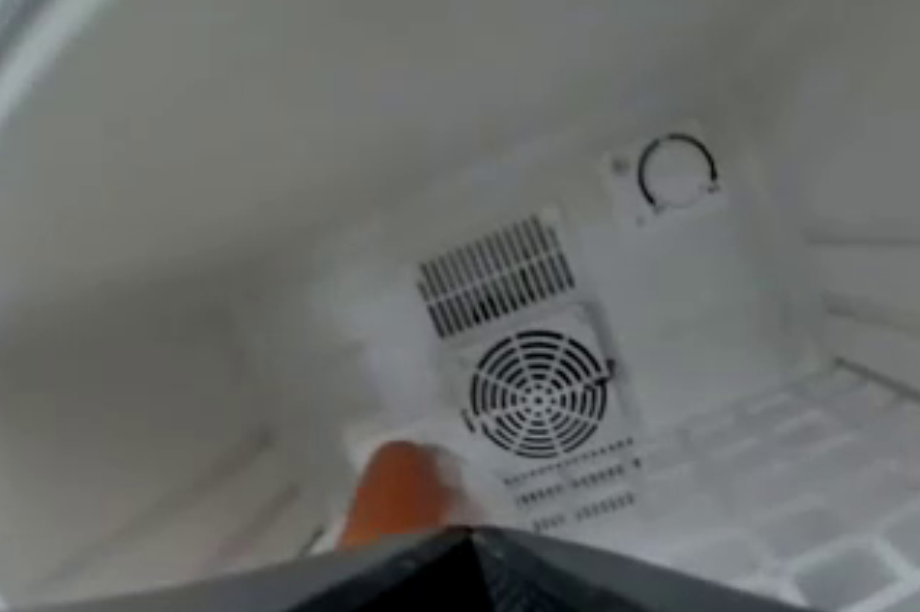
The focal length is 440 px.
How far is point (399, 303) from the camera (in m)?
0.257
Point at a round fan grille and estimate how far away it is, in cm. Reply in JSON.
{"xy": [541, 395], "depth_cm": 24.2}
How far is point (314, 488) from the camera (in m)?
0.277
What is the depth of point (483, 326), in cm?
25.0
